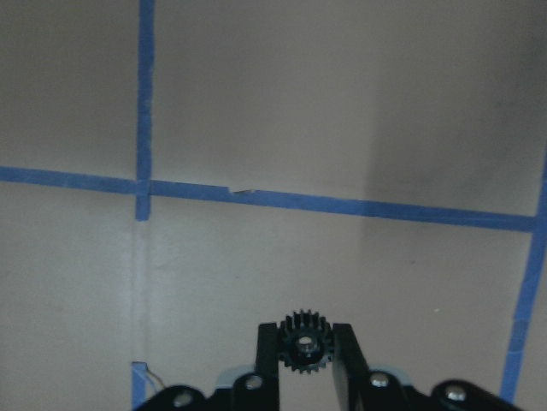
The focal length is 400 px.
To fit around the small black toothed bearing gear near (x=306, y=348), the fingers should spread 2.0 centimeters.
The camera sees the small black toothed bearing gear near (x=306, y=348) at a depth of 14.9 centimeters.
